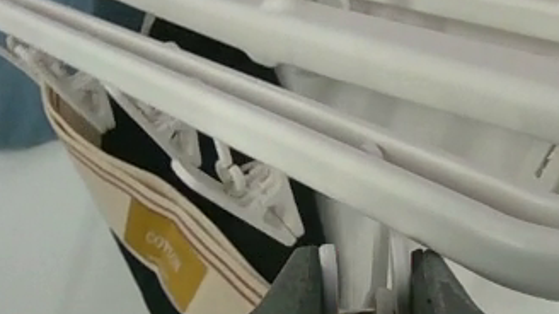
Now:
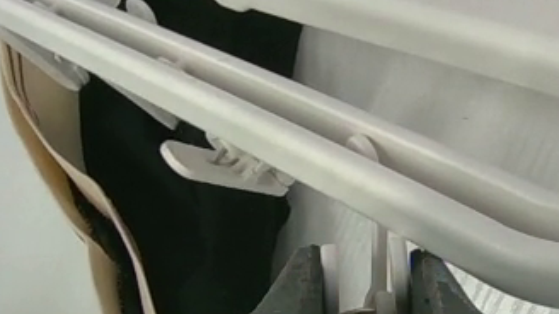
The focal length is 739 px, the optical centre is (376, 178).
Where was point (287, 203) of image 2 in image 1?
hidden
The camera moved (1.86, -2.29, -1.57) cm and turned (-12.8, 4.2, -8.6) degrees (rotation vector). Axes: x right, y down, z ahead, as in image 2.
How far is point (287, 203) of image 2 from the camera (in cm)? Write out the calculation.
Same point in image 1: hidden, so can't triangulate
Depth ≈ 29.0 cm
